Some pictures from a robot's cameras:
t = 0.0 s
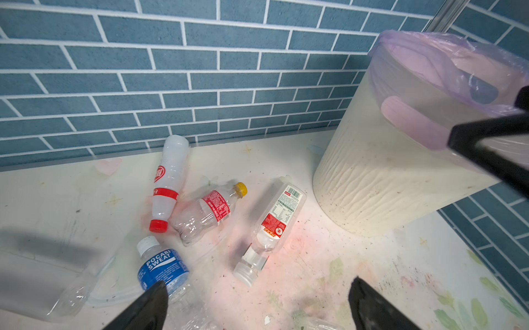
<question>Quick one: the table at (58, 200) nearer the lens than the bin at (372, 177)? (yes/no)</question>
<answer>no</answer>
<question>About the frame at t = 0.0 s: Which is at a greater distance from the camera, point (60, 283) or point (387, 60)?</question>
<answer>point (60, 283)</answer>
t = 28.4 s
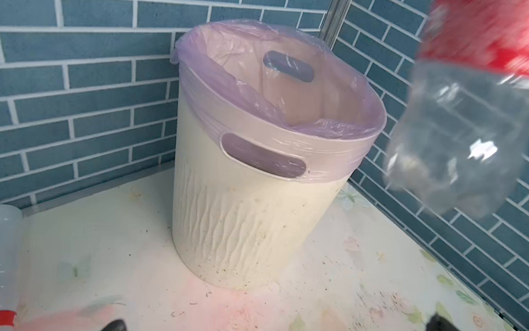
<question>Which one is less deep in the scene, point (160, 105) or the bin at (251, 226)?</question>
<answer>the bin at (251, 226)</answer>
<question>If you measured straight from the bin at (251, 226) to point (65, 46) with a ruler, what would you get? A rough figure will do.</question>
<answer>32 cm</answer>
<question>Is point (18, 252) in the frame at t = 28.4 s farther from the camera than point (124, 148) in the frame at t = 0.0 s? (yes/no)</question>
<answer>no</answer>
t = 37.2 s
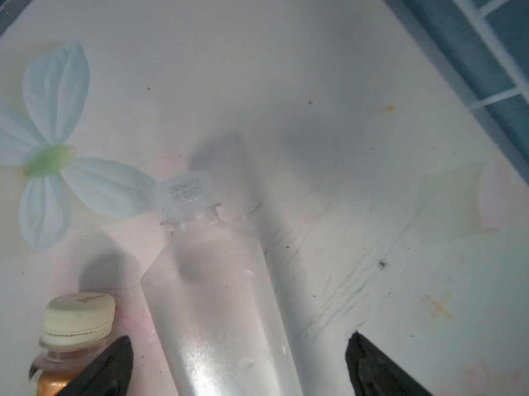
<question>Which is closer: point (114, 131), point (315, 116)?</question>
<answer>point (114, 131)</answer>
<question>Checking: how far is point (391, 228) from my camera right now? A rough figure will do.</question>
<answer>17 cm</answer>
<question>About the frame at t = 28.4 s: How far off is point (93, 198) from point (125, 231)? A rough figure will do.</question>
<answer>8 cm</answer>
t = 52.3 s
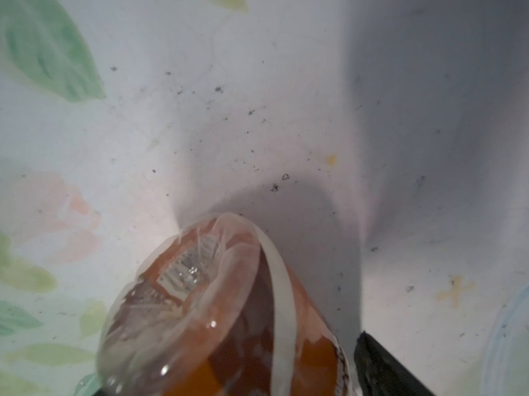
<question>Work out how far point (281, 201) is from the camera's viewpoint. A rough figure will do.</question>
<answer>10 cm</answer>
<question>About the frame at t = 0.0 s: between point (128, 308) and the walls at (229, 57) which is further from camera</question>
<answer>the walls at (229, 57)</answer>
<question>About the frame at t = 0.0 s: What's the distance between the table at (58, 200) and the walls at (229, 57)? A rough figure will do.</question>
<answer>43 cm</answer>
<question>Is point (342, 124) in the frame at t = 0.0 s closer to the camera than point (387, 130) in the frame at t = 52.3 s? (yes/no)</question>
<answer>no</answer>
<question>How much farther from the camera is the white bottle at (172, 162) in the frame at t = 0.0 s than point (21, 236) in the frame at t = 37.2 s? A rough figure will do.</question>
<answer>27 cm</answer>
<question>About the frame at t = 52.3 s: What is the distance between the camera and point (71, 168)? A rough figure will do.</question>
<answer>9 cm</answer>
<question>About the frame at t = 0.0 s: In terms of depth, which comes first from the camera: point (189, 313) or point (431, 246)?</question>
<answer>point (189, 313)</answer>
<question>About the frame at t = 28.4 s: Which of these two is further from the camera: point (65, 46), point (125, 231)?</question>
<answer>point (125, 231)</answer>
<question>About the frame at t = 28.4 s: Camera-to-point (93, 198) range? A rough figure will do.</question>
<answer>52 cm</answer>
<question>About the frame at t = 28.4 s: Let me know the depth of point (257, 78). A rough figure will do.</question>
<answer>48 cm</answer>
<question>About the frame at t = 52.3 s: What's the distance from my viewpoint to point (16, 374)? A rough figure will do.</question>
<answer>11 cm</answer>
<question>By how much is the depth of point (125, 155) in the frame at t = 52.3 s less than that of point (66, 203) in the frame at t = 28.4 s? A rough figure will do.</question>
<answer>41 cm</answer>
